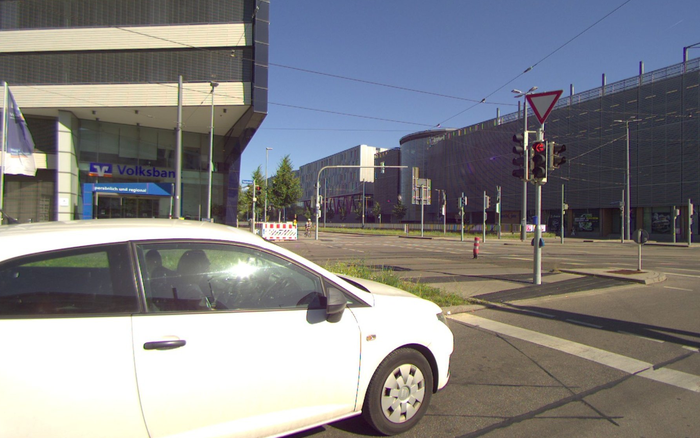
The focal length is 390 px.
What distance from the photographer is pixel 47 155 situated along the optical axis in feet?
93.2

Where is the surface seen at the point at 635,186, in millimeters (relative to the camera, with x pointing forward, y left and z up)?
(56789, -42438, 4643)

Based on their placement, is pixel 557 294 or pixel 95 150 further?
pixel 95 150

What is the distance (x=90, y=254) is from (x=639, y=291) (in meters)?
9.59

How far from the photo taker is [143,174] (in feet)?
109

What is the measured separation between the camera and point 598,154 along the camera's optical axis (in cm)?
6175

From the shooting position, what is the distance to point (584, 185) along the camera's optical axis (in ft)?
208

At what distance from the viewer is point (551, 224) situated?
69.1 meters

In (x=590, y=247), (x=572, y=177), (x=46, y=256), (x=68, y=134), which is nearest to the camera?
(x=46, y=256)

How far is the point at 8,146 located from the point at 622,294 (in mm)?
24039

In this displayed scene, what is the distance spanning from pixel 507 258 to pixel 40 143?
32459 millimetres

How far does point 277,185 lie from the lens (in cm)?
3576

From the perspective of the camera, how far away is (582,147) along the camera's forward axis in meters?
63.6

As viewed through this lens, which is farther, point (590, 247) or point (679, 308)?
point (590, 247)

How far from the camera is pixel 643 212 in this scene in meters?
56.4

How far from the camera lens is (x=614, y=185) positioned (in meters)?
59.5

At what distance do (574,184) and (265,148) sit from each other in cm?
5324

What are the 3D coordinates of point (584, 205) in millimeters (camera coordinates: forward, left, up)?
(63926, -39105, 2159)

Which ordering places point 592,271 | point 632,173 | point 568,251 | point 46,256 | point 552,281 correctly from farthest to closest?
1. point 632,173
2. point 568,251
3. point 592,271
4. point 552,281
5. point 46,256

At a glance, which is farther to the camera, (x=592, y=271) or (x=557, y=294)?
(x=592, y=271)

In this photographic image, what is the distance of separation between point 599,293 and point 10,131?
23.8 meters

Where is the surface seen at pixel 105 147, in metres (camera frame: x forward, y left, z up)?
(29.97, 18.90, 5.31)

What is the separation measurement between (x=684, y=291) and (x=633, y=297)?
5.76 feet
